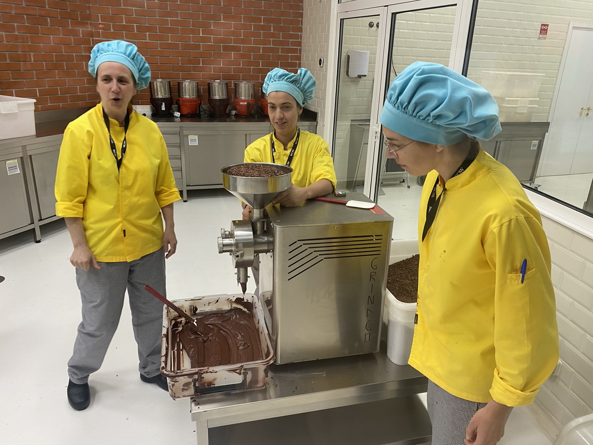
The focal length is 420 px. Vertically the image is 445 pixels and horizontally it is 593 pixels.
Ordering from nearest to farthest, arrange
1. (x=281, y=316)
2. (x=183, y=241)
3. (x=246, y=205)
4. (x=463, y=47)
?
(x=281, y=316) < (x=246, y=205) < (x=463, y=47) < (x=183, y=241)

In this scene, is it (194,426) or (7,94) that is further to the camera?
(7,94)

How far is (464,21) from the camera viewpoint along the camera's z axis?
105 inches

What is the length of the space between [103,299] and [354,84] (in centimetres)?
351

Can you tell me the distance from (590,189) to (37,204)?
404cm

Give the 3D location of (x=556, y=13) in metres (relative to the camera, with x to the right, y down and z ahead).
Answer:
(1.61, -1.30, 2.62)

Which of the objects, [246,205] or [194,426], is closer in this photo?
[246,205]

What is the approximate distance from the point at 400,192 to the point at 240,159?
1.82 m

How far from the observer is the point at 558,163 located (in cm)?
264

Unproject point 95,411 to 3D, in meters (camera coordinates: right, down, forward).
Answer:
(-0.94, 0.89, 1.99)

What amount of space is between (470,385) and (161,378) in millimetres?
1587

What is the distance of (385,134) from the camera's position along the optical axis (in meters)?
1.07

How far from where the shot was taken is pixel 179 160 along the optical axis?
4691 millimetres

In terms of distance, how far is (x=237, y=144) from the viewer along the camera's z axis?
4.81 meters

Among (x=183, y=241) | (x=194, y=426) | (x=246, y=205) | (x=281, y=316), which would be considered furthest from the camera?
(x=183, y=241)

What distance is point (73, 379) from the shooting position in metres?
1.99

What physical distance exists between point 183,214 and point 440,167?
3.72 meters

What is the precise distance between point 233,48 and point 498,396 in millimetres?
5136

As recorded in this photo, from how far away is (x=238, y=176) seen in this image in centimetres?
127

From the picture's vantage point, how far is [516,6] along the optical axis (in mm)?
2734

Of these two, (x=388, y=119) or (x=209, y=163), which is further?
(x=209, y=163)

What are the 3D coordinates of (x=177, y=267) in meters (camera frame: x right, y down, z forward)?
(-0.94, 0.35, 3.33)

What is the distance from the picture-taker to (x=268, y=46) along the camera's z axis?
5.36m
